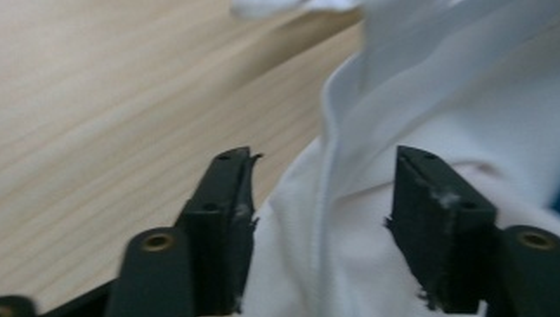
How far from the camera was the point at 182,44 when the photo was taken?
7.96 inches

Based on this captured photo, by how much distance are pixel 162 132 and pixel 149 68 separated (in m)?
0.040

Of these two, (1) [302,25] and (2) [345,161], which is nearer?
(2) [345,161]

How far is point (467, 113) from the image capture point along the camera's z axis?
0.187 meters

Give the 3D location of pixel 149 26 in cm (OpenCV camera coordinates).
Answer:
(-7.1, -7.2, 20.7)

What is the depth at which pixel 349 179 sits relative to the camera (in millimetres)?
168

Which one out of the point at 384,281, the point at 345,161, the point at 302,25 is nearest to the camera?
the point at 384,281

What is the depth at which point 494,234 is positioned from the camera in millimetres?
69

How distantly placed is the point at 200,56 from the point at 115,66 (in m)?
0.043

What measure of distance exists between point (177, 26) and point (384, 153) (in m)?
0.131

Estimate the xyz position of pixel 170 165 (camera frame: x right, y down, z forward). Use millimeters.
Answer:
(-48, 3, 169)

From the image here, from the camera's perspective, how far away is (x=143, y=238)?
71 mm

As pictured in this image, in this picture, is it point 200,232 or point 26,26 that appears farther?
point 26,26

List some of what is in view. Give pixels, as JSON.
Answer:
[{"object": "white tote fabric", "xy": [482, 89]}]

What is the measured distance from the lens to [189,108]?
0.184 m

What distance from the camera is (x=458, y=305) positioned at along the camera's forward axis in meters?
0.074

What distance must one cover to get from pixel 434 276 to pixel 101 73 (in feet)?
0.587

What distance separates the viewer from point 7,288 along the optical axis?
0.469 feet
